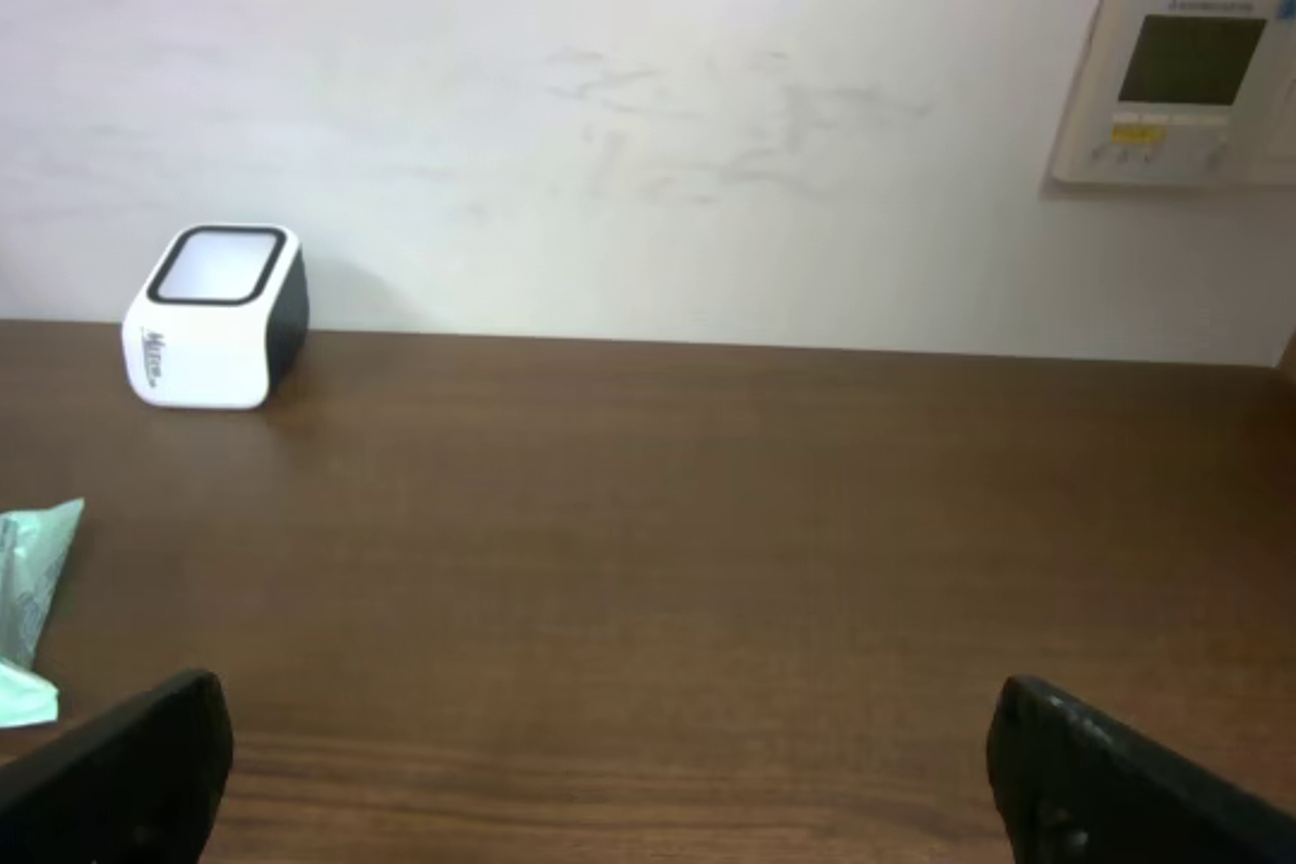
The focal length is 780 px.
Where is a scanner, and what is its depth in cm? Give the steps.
Position in the image: (212, 318)
Edge pixels: (123, 316), (308, 316)
Size in the image = 308 - 123 = 185 px
True size ≈ 11.9 cm
Distance from the camera = focal length * true size / size in the image = 780 * 11.9 / 185 = 50.2 cm
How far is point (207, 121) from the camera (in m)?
0.555
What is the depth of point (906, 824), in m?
0.270
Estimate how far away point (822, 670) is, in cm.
33.2
